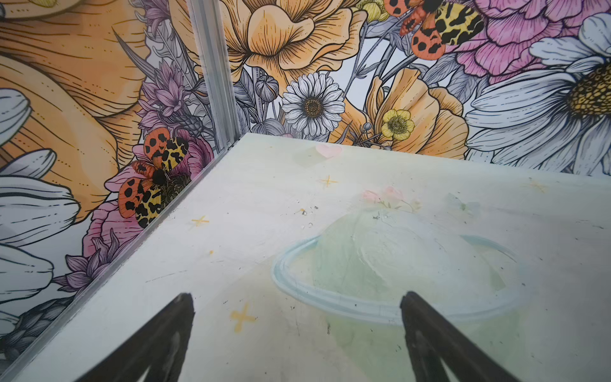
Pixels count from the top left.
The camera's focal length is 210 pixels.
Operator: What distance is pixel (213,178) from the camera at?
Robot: Around 0.356 metres
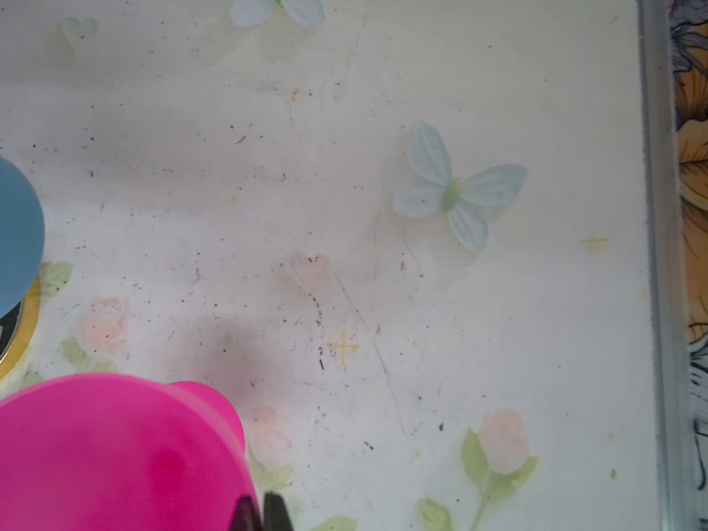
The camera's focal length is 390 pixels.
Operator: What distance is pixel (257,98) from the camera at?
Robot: Around 0.353 metres
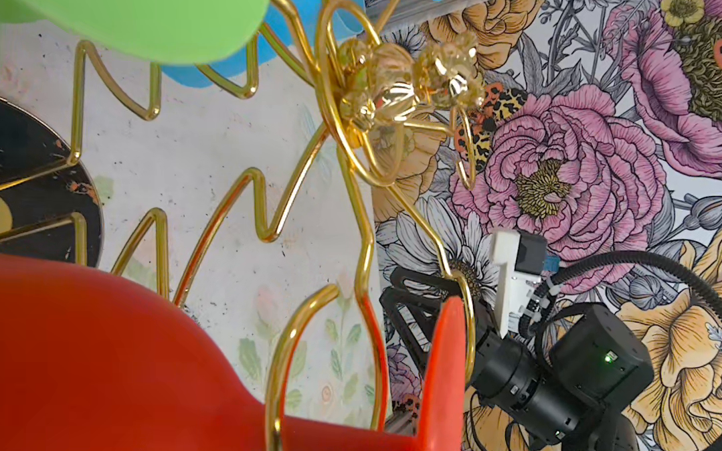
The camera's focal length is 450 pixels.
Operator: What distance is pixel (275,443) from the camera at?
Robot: Around 0.096 metres
